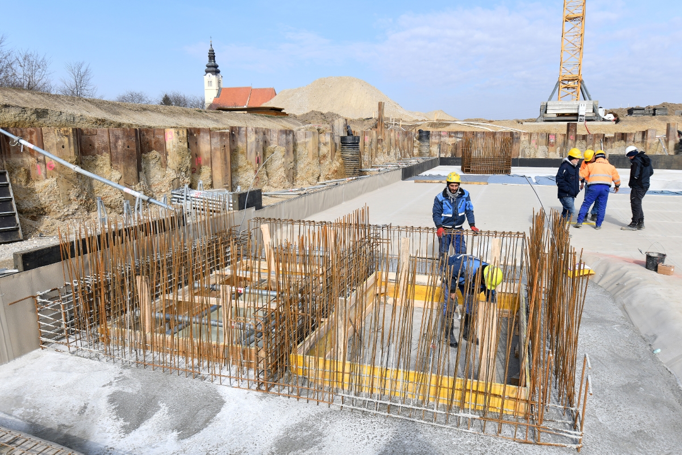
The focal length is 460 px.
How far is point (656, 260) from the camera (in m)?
6.145
